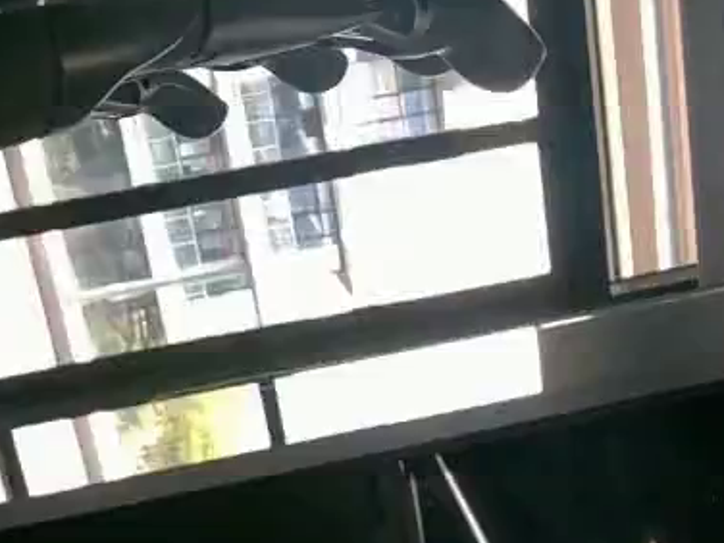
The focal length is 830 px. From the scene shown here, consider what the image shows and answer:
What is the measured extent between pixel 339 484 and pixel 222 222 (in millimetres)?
2352

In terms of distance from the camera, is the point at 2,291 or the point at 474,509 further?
the point at 2,291

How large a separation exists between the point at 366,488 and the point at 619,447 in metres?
0.152

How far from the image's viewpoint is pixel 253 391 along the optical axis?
2843 mm

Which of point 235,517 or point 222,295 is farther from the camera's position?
point 222,295

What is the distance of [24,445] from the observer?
2858 millimetres

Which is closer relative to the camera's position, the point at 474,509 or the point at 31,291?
the point at 474,509

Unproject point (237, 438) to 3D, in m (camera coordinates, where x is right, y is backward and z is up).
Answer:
(-0.441, -2.880, -0.588)

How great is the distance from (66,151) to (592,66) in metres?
1.721

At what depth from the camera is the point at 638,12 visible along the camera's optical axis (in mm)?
2656

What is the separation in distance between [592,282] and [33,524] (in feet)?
8.275

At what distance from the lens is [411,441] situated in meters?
0.486

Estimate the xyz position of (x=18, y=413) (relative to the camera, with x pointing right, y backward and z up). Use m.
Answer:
(-1.182, -2.757, -0.486)

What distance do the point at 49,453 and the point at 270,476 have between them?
2.671 meters

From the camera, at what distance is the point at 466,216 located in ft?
9.154

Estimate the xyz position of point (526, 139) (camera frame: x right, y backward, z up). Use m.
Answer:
(0.529, -2.723, 0.427)

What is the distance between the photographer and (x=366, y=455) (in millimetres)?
481

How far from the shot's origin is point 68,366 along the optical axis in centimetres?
283.9

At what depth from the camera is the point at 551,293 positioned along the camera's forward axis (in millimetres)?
2813

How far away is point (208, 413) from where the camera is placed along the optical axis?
285.4 cm

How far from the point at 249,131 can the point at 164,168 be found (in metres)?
0.310
